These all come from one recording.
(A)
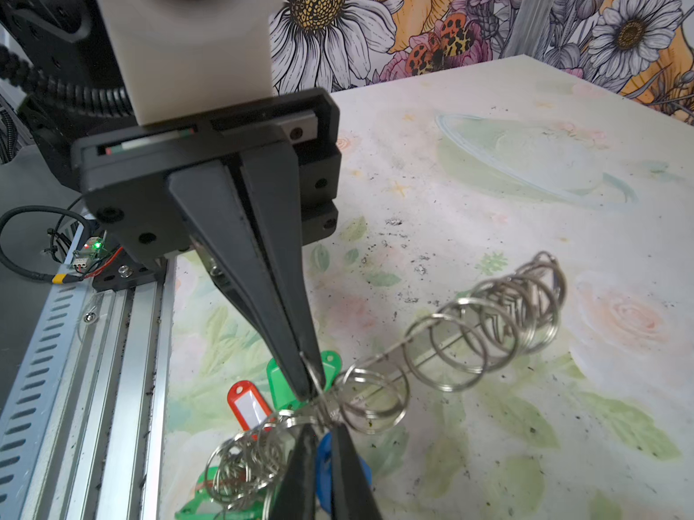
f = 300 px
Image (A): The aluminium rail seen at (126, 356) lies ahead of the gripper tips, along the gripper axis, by 143mm.
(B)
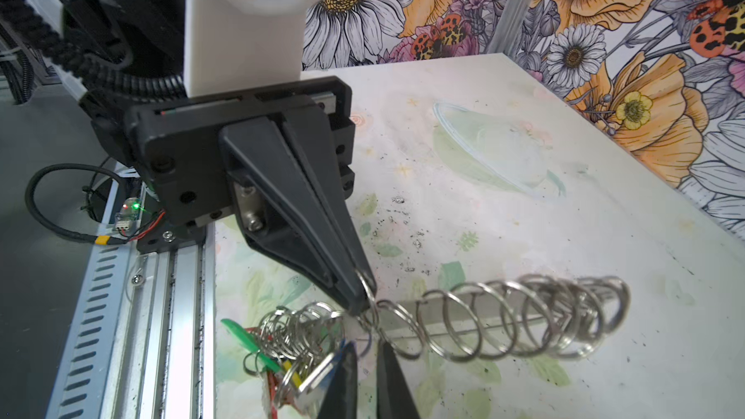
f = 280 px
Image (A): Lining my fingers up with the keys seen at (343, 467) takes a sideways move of 6mm right.
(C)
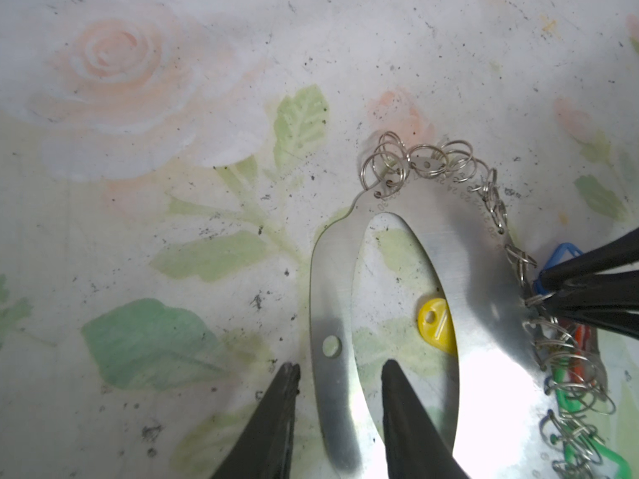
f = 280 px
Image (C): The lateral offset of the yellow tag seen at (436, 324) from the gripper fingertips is 50mm right.
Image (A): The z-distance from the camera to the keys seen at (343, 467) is 70mm.
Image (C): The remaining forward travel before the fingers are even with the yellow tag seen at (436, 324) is 44mm.
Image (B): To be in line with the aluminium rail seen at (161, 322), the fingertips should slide 206mm left.
